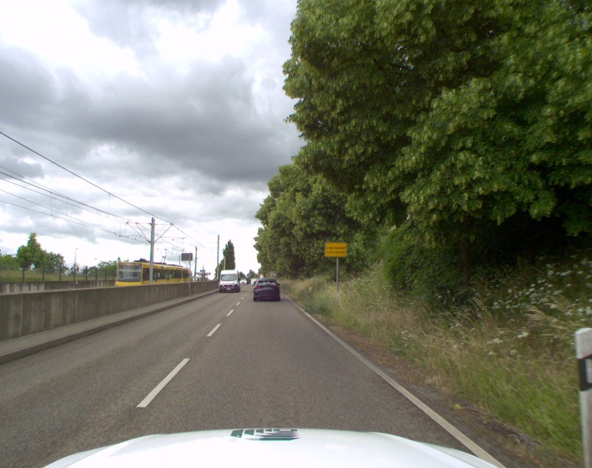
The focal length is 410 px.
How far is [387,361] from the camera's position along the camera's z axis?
7.29 metres

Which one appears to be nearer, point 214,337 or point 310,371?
point 310,371

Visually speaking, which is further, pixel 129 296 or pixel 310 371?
pixel 129 296

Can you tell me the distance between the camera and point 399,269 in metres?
15.1

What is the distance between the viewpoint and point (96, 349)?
8.40 m

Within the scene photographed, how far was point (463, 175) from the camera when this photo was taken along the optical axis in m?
7.04

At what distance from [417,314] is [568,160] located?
495 centimetres

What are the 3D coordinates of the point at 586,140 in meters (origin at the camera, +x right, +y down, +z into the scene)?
(4.26, -1.33, 6.64)

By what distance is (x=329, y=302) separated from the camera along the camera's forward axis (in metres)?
17.3

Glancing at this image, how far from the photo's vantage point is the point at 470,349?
20.2 feet

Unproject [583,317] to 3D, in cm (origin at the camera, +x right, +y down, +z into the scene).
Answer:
(366, 108, 554)

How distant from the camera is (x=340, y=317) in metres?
13.5

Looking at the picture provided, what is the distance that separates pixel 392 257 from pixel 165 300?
14.3m

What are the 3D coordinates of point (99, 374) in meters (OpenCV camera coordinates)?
(-3.16, 2.21, 6.09)

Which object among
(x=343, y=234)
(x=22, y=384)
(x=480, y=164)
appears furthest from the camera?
(x=343, y=234)

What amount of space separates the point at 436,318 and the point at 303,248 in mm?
17109

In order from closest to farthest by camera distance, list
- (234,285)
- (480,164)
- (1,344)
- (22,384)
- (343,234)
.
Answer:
(22,384) → (480,164) → (1,344) → (343,234) → (234,285)

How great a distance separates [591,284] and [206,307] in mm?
16630

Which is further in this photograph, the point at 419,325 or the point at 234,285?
the point at 234,285

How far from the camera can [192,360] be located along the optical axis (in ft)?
23.8

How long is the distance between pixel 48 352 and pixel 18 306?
2.05 metres

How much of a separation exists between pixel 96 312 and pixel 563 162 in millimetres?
13571

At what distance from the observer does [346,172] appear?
9975 mm
